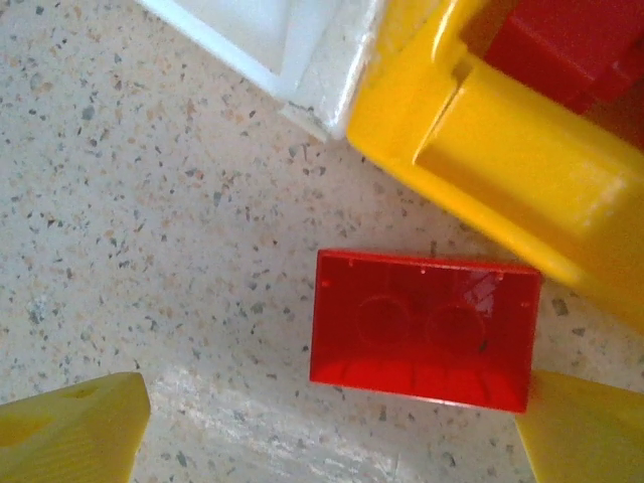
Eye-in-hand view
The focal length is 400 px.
Compared with the jaws, the red studded plastic brick near (421, 327) is off to the right.
From the viewpoint of this photo, the red studded plastic brick near (421, 327) is 3.5 inches away.
You point straight at the red lego near (576, 50) after moving 1.6 inches to the right and 2.9 inches up.
The red lego near (576, 50) appears at a camera distance of 2.5 inches.
Relative to where the jaws point in the wrist view, the red studded plastic brick near (421, 327) is 0.7 inches up.
